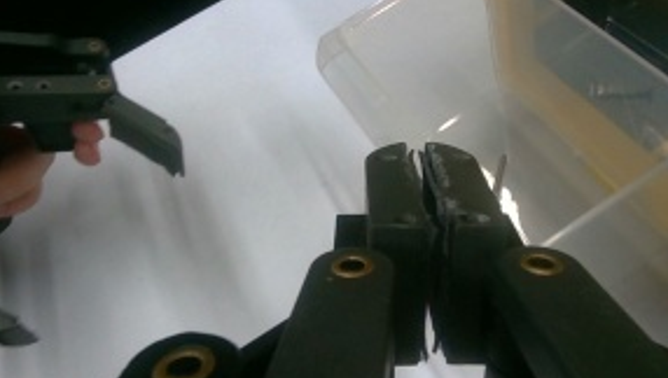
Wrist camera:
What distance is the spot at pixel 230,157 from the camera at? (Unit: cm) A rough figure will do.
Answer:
It's about 33 centimetres away.
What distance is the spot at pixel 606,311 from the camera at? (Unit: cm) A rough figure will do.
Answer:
It's about 6 centimetres away.
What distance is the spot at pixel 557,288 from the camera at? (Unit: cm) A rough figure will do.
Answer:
It's about 7 centimetres away.
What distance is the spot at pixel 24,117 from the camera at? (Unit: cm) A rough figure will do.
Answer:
It's about 22 centimetres away.
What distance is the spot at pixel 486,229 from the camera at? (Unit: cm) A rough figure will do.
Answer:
It's about 8 centimetres away.
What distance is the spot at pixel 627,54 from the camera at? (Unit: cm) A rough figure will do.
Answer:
It's about 15 centimetres away.
